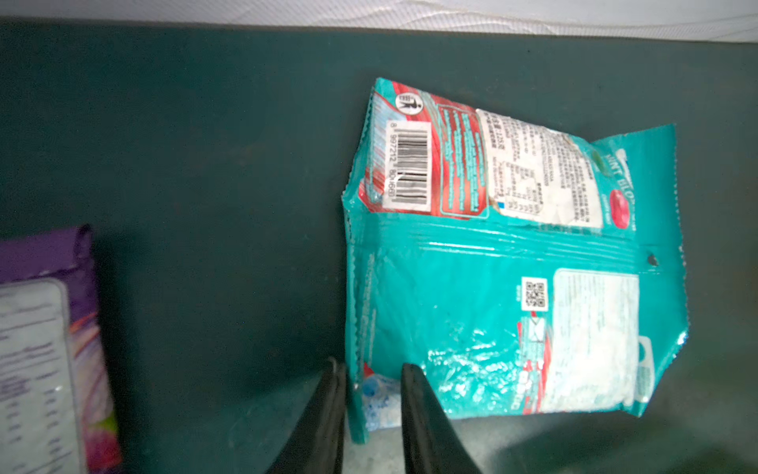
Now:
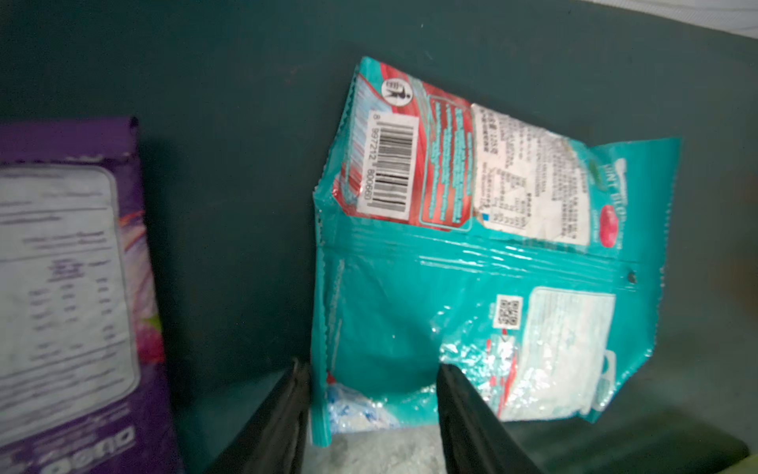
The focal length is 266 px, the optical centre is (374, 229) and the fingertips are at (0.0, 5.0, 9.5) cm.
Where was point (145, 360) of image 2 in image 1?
[95, 466]
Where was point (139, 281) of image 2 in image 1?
[90, 385]
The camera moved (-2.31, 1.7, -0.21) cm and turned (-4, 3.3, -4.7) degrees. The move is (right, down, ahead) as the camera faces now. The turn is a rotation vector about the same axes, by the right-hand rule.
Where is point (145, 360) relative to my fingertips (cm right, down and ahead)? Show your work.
In image 1: (95, 466)
Lens distortion: small
Corrected for the turn = (95, 466) rotated by (4, -3.3, 4.7) degrees = (60, 425)
Disparity in x = 60 − 145 = -85 px
Pixels from centre = 60 − 374 = -314 px
Depth = (focal length × move right − pixels from centre × move ahead) ÷ disparity = (266 × (-2.31) − (-314) × (-0.21)) ÷ (-85) = (-614.46 − 65.94) ÷ (-85) = -680.4 ÷ (-85) = 8.0 cm
Right of the camera ≈ -6.9 cm
Down from the camera ≈ 3.7 cm
From the fingertips = (right, down, depth) − fingertips = (-6.9, 3.7, 8.0) − (0.0, 5.0, 9.5) = (-6.9, -1.3, -1.5) cm
Would closing now pinch that exact spot? no
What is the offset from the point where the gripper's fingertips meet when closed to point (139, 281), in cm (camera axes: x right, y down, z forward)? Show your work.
In image 1: (90, 385)
Lens distortion: small
Corrected for the turn = (90, 385) rotated by (4, -3.3, 4.7) degrees = (55, 346)
Disparity in x = 55 − 139 = -84 px
Pixels from centre = 55 − 374 = -319 px
Depth = (focal length × move right − pixels from centre × move ahead) ÷ disparity = (266 × (-2.31) − (-319) × (-0.21)) ÷ (-84) = (-614.46 − 66.99) ÷ (-84) = -681.45 ÷ (-84) = 8.1 cm
Right of the camera = (x − centre x) × depth ÷ focal length = (139 − 374) × 8.1 ÷ 266 = -7.2 cm
Down from the camera = (y − centre y) × depth ÷ focal length = (281 − 229) × 8.1 ÷ 266 = 1.6 cm
From the fingertips = (right, down, depth) − fingertips = (-7.2, 1.6, 8.1) − (0.0, 5.0, 9.5) = (-7.2, -3.4, -1.4) cm
Would closing now pinch that exact spot? no
